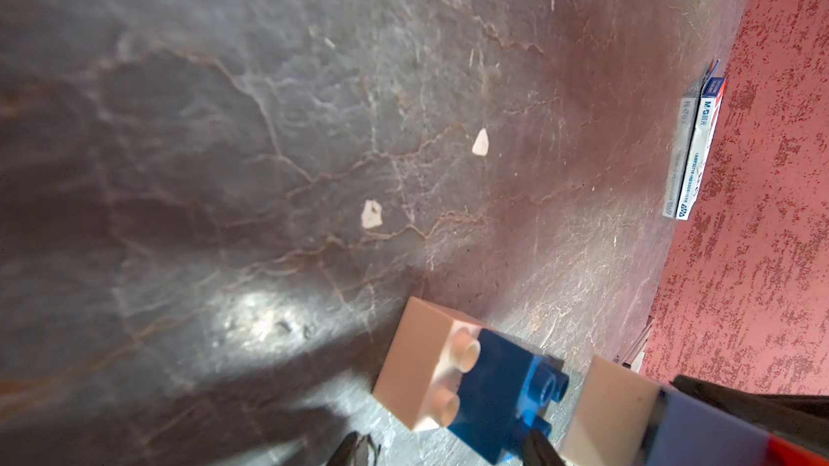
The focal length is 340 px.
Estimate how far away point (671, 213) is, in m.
0.49
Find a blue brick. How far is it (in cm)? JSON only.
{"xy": [511, 385], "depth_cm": 9.9}
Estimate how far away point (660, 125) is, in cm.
30.1
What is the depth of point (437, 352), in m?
0.10
